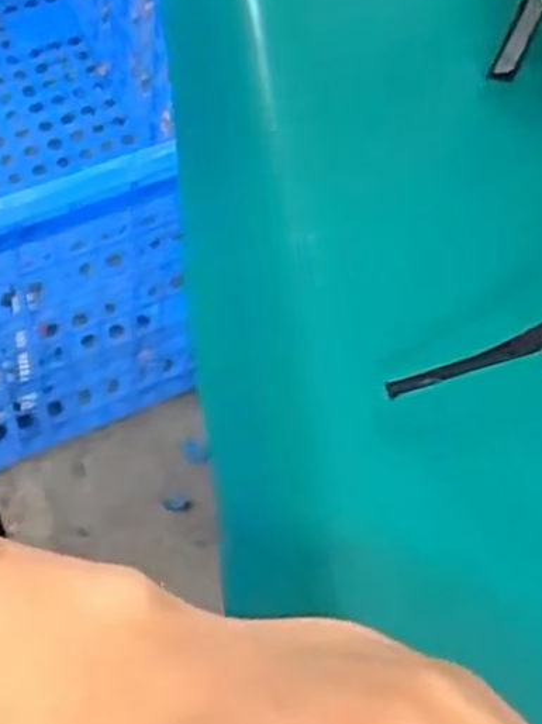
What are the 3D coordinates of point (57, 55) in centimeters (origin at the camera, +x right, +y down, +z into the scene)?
(-25.3, -36.2, 120.6)

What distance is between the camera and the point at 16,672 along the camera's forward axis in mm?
224

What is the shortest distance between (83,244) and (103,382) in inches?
10.77

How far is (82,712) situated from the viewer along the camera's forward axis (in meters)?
0.219

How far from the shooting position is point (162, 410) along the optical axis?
1029 mm

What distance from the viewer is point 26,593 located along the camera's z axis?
0.231 metres

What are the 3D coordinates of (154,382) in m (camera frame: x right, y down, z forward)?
(-0.116, 0.019, 1.044)

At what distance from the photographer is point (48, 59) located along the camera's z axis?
3.962 feet

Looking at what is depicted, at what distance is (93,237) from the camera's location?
74.4 cm

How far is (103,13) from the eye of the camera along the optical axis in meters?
1.200

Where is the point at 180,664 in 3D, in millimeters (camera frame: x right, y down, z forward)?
(-19, 61, 224)

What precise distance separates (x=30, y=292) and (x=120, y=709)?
23.13 inches

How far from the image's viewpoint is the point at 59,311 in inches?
31.94

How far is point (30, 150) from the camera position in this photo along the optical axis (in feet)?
3.883
